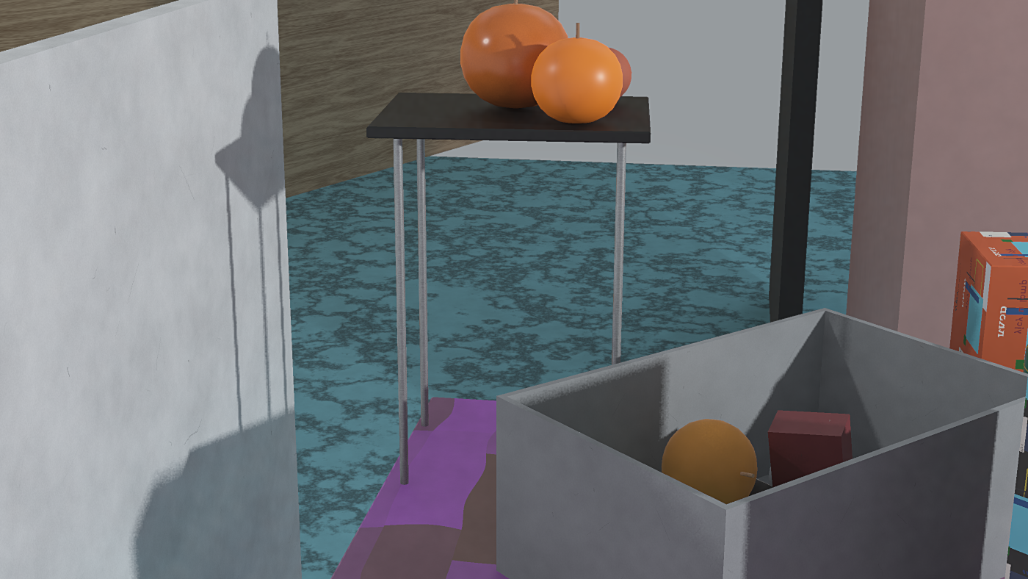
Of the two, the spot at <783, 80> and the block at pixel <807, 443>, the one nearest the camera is the block at pixel <807, 443>.
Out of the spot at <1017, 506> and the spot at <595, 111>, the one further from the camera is the spot at <595, 111>.
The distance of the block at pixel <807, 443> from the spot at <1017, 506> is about 20.6 centimetres.
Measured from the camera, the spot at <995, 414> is 88.8 centimetres away.
